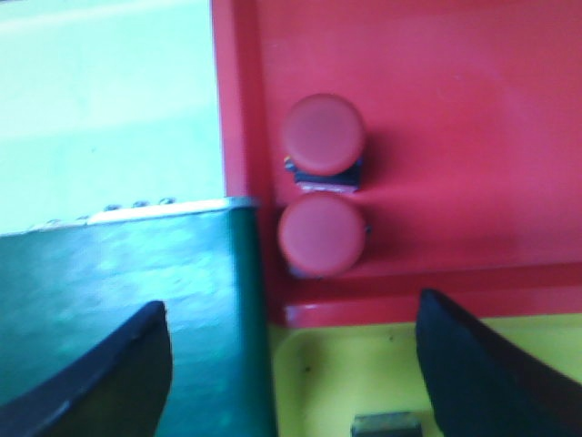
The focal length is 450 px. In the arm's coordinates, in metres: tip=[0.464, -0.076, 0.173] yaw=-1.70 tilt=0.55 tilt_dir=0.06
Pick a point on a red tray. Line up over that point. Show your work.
Red tray: at (466, 88)
Spot straight below the gripper: (325, 310)
Offset right in the image ≈ 0.087 m
Offset up in the image ≈ 0.128 m
Image right, in the arm's axes = (cos(yaw), sin(yaw)) = (cos(-1.70), sin(-1.70)) = (-0.129, -0.992)
Image up, in the arm's axes = (-sin(yaw), cos(yaw)) = (0.992, -0.129)
Move = offset right · image right + offset up · image up = 0.087 · (-0.129, -0.992) + 0.128 · (0.992, -0.129) = (0.116, -0.103) m
Goal = tip + move = (0.464, -0.076) + (0.116, -0.103) = (0.580, -0.179) m
Length of the move = √(0.116² + (-0.103)²) = 0.155 m
Lined up to begin with (within 0.02 m)? 0.155 ≥ 0.02, so no
